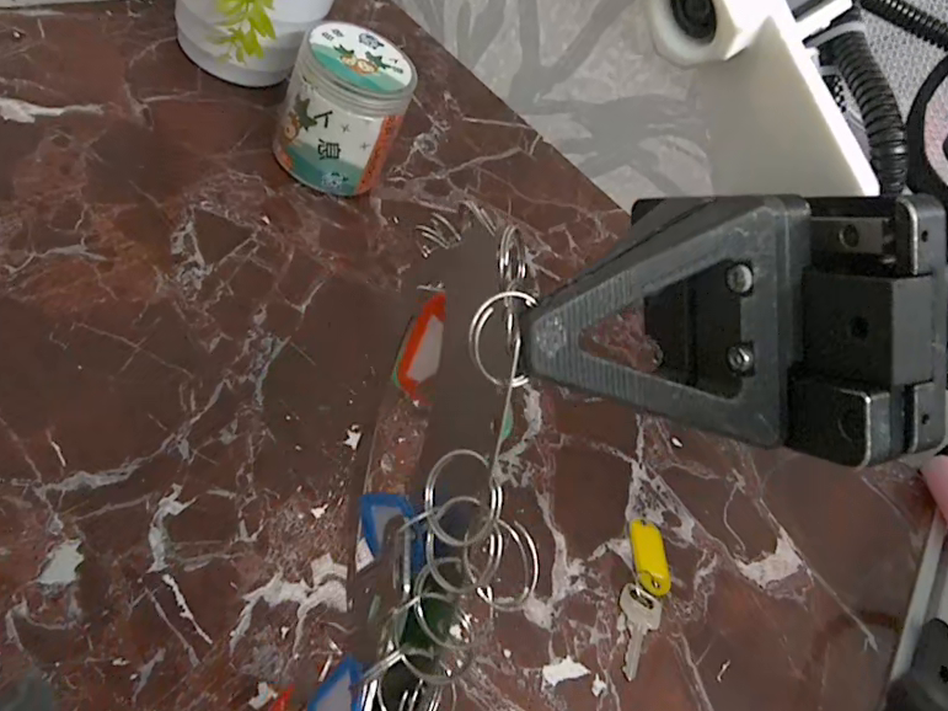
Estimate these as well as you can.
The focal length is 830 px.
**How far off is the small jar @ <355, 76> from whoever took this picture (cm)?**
Its depth is about 56.3 cm.

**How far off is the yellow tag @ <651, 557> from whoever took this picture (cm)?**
Its depth is about 49.9 cm.

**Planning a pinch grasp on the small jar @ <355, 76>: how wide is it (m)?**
roughly 0.079 m

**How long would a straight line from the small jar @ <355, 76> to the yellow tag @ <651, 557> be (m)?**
Roughly 0.345 m in a straight line.

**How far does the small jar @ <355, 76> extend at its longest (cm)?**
Maybe 11.3 cm.

